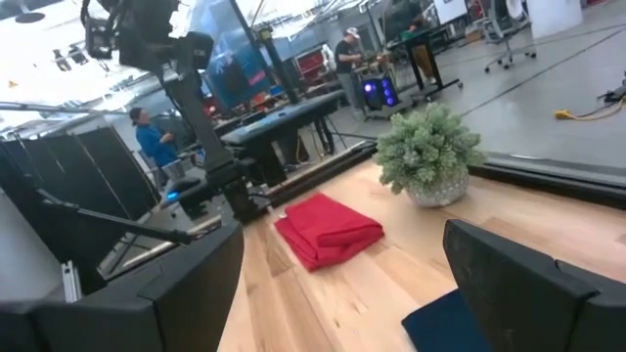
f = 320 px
* **depth at the point at column 126, row 141:** 437 centimetres.
* **sensor-to-point at column 397, row 254 distance:** 42 centimetres.
* **the point at column 451, row 129 distance to camera:** 42 centimetres.
* **closer one (the point at column 233, row 23, the point at column 520, row 136):** The point at column 233, row 23.
* **depth to the point at column 84, row 242:** 68 centimetres.
* **estimated depth of the point at column 211, row 331:** 8 centimetres.
